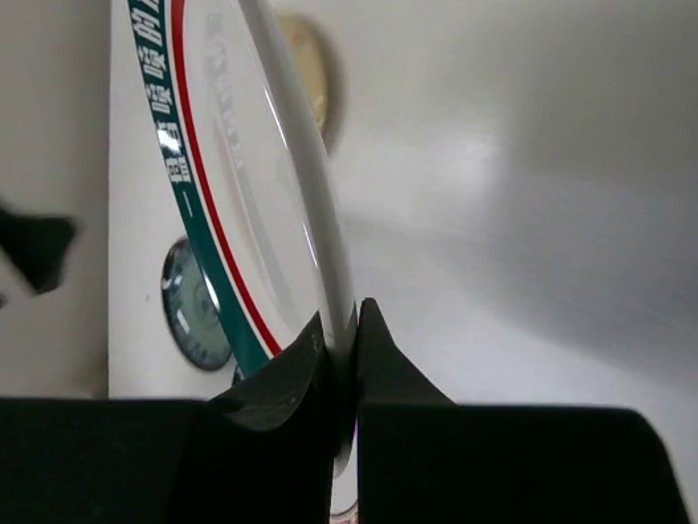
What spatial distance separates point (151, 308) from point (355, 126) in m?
0.418

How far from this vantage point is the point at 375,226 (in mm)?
404

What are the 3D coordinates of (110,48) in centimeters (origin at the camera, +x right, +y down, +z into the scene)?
(-31.5, -28.3, 68.5)

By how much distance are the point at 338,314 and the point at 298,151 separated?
35 mm

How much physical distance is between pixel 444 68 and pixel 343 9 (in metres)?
0.108

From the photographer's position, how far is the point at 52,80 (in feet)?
2.274

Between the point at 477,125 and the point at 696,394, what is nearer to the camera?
the point at 696,394

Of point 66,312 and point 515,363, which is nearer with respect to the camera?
point 515,363

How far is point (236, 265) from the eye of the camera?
0.729 ft

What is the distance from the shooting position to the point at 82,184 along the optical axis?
76.4cm

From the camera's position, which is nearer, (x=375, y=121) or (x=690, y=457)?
(x=690, y=457)

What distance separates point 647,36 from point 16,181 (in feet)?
2.441

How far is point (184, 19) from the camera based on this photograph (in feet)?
0.566

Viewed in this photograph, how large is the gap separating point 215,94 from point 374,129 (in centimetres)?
21.8

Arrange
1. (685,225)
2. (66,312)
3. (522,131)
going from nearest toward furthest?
(685,225) < (522,131) < (66,312)

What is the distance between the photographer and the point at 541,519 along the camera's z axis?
1.16 inches

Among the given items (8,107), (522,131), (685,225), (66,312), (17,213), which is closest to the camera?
(685,225)

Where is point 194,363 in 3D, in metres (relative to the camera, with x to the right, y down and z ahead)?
(-0.177, 0.115, 0.606)

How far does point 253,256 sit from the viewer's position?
0.211 meters

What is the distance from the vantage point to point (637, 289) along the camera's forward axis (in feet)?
0.919

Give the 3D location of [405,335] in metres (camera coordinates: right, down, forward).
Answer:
(0.044, 0.056, 0.398)

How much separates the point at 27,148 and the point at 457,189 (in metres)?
0.619

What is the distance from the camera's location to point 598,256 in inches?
11.48
